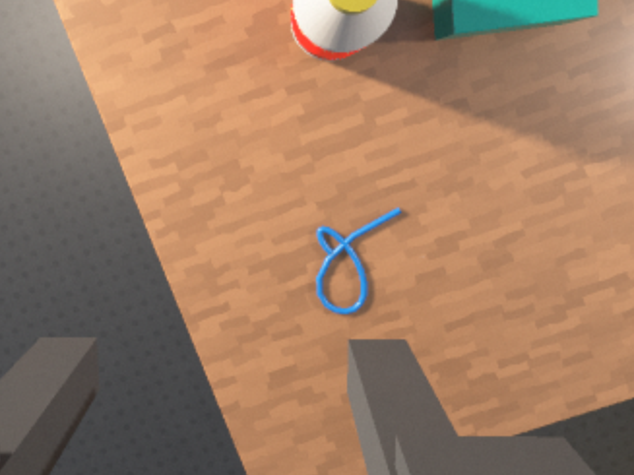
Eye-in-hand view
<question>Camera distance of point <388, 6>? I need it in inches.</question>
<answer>14.1 inches</answer>
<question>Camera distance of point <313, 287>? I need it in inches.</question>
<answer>20.6 inches</answer>
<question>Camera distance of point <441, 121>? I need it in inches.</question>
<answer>19.6 inches</answer>
